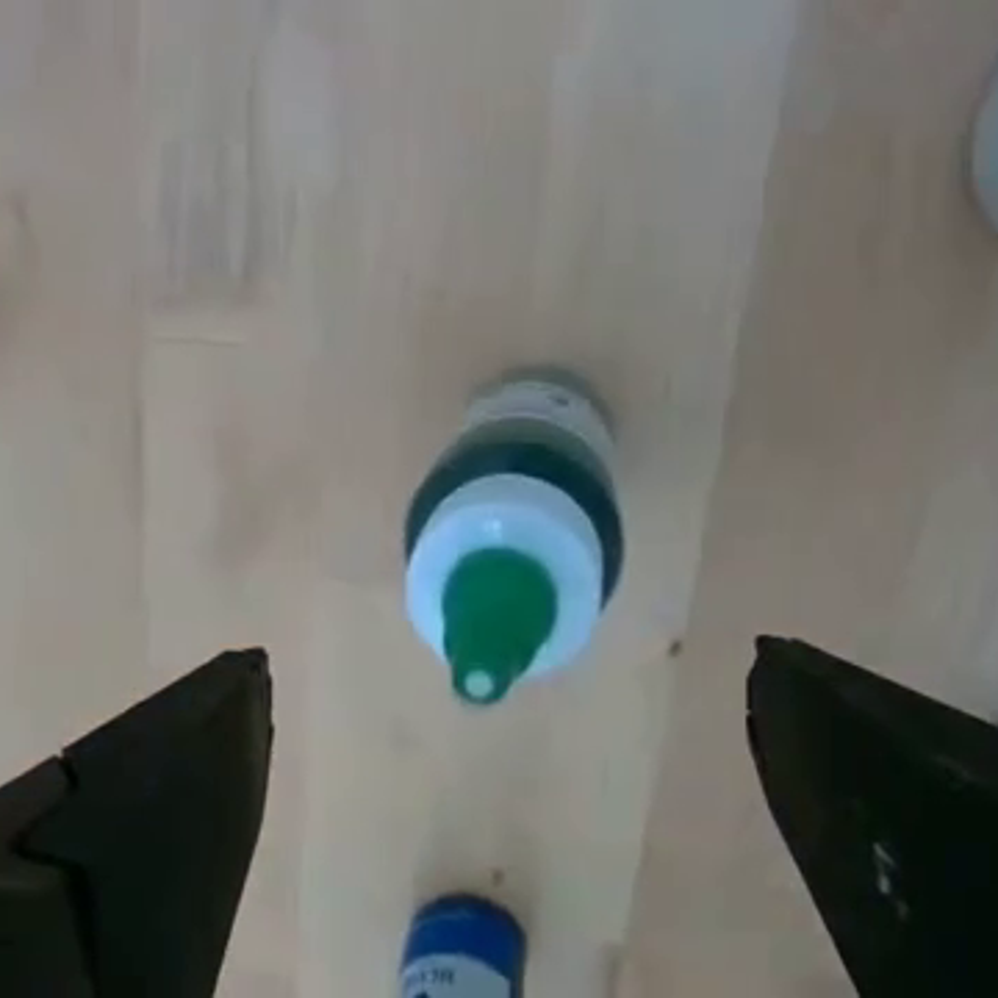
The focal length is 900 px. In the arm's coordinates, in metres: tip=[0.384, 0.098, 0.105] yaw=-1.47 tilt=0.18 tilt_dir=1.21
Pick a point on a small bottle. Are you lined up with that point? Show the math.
Small bottle: pixel (514, 522)
Spot straight below the gripper: (507, 646)
Error right in the image ≈ 0.000 m
Error up in the image ≈ 0.013 m
Image right, in the arm's axes = (cos(yaw), sin(yaw)) = (cos(-1.47), sin(-1.47)) = (0.101, -0.995)
Image up, in the arm's axes = (-sin(yaw), cos(yaw)) = (0.995, 0.101)
Move = error right × image right + error up × image up = 0.000 × (0.101, -0.995) + 0.013 × (0.995, 0.101) = (0.013, 0.001) m
New position = tip + move = (0.384, 0.098) + (0.013, 0.001) = (0.397, 0.099) m
Length of the move = √(0.013² + 0.001²) = 0.013 m
Lined up (within 0.02 m)? 0.013 < 0.02, so yes
